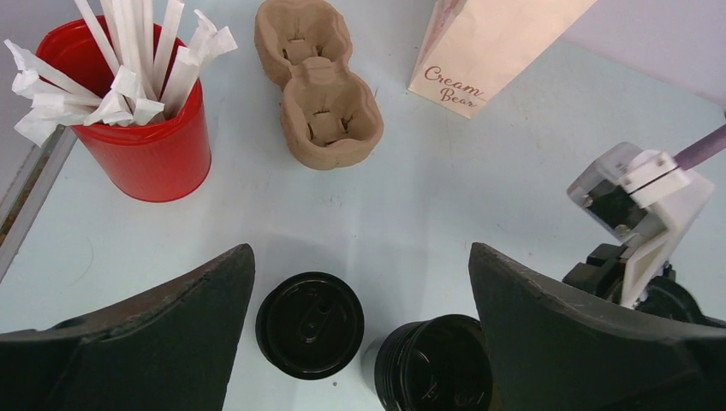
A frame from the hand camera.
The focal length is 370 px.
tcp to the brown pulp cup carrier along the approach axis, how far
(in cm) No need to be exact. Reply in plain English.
Something like 29 cm.
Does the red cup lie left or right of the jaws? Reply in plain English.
From what I can see, left.
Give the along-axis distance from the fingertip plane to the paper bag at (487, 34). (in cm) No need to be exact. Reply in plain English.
36 cm from the fingertips.
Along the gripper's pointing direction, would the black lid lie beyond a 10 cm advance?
no
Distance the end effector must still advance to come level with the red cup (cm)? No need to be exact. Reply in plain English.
14 cm forward.
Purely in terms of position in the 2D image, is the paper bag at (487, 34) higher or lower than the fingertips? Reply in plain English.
In the 2D image, the paper bag at (487, 34) appears higher than the fingertips.
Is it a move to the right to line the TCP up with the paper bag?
yes
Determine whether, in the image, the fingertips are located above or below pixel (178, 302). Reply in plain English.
In the image, the fingertips are above pixel (178, 302).
